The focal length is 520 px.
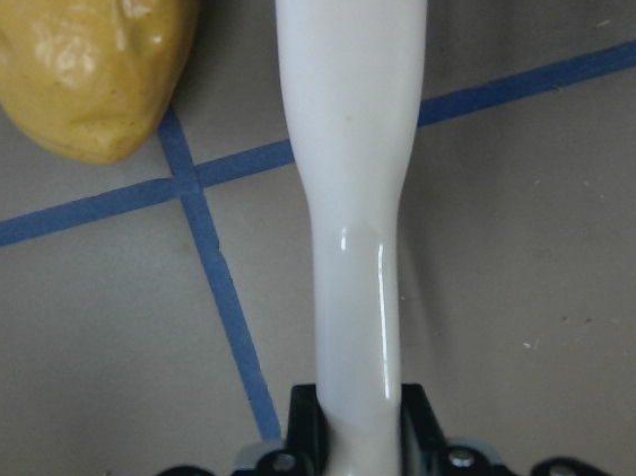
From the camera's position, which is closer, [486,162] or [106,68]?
[106,68]

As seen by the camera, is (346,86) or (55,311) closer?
(346,86)

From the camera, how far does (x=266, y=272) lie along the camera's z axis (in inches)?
8.83

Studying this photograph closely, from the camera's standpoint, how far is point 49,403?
0.770 ft

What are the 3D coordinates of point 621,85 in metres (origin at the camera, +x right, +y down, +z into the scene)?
(0.124, -0.062, 0.212)

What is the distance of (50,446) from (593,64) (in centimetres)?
28.8

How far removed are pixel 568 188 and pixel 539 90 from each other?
44 mm

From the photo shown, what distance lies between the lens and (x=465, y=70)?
208 mm

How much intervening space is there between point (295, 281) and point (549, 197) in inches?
4.48

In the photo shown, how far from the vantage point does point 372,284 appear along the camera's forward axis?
0.136 m

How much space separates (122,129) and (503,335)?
0.590 feet

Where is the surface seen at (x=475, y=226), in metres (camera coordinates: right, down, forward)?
(0.067, -0.005, 0.224)

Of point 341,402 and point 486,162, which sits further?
point 486,162

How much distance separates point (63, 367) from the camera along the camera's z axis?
0.231 meters

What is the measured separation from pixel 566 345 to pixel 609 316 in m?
0.023

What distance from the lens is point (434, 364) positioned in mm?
239

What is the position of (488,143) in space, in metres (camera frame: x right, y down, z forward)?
(0.070, -0.039, 0.216)

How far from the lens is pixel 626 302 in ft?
0.772

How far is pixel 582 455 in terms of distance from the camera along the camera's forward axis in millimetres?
253

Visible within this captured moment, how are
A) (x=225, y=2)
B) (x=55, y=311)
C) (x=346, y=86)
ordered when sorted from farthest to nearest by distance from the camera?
(x=55, y=311)
(x=225, y=2)
(x=346, y=86)

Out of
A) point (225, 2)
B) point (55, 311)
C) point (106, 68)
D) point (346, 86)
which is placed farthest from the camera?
point (55, 311)

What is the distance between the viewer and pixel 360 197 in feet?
0.436

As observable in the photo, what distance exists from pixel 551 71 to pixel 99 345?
22.2 centimetres
